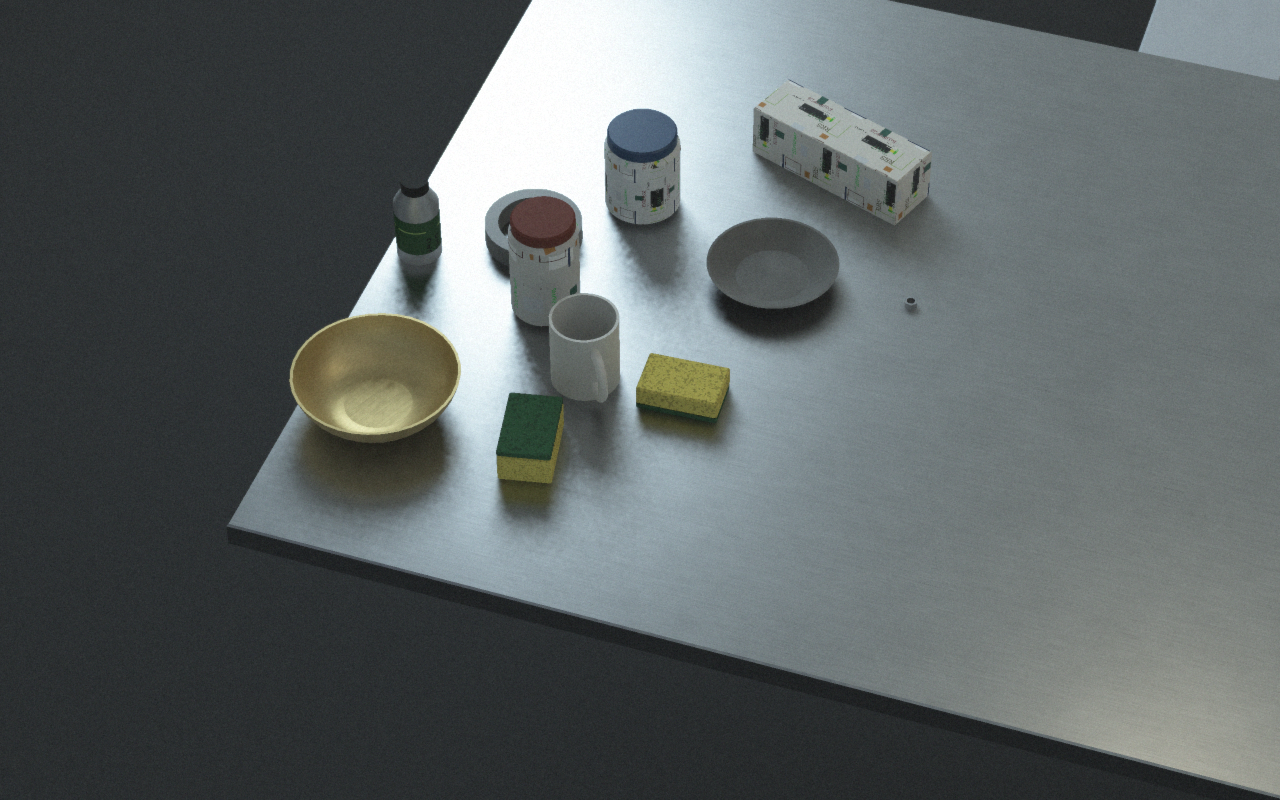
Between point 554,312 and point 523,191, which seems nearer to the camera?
point 554,312

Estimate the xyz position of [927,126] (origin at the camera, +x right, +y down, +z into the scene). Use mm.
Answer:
(322, -307, 3478)

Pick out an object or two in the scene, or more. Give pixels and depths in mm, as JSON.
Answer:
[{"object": "bowl", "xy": [375, 377], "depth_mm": 3200}, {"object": "bottle", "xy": [417, 220], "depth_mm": 3277}]

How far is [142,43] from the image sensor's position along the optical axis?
4.98m

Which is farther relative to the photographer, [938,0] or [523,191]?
[938,0]

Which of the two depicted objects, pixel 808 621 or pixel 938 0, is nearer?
pixel 808 621

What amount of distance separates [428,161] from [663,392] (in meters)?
1.71

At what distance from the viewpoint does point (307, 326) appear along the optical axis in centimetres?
452.8

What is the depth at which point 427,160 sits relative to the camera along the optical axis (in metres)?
4.78

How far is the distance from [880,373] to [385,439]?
51.9 cm

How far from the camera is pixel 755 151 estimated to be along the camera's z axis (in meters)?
3.44

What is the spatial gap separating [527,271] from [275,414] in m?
1.28

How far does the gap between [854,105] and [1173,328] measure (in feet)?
1.58

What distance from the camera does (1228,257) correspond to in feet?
10.91

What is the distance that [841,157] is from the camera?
335.4 cm

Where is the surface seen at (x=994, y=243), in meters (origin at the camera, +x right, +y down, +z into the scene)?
(0.382, -0.169, 3.343)

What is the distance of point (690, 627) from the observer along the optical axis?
296.9 centimetres

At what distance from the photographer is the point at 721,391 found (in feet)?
10.34
